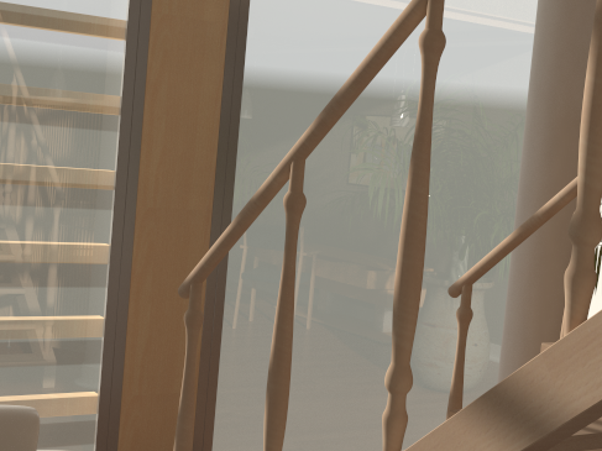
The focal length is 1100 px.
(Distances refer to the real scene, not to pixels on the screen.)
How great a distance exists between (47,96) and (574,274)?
2981mm

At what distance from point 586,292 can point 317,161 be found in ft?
11.0

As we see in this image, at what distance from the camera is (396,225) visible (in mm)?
5324

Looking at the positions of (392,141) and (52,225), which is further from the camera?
(392,141)

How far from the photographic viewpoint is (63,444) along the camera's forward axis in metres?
4.48

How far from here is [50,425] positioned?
4434 mm

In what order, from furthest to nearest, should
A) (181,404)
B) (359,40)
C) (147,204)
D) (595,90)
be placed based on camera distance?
(359,40) > (147,204) > (181,404) > (595,90)

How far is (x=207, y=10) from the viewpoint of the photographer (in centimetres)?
462

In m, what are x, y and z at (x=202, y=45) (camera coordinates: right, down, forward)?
(-0.42, -0.76, 4.62)

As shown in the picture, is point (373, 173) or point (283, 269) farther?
point (373, 173)

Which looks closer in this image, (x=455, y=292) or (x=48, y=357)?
(x=455, y=292)

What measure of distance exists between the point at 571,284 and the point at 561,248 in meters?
1.73

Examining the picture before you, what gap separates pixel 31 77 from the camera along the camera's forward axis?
4235mm

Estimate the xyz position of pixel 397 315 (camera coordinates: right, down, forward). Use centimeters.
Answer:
(18, 17, 208)

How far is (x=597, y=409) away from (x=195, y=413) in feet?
10.8

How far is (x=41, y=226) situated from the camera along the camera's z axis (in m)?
4.32

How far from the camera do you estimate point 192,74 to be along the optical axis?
4.61 m

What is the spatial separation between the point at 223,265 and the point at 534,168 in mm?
1775

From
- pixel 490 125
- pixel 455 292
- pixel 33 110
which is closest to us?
pixel 455 292

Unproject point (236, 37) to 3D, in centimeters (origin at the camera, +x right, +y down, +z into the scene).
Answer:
(-28, -81, 471)

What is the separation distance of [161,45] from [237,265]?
1.02m

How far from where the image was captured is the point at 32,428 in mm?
2822

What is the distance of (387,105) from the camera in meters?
5.21
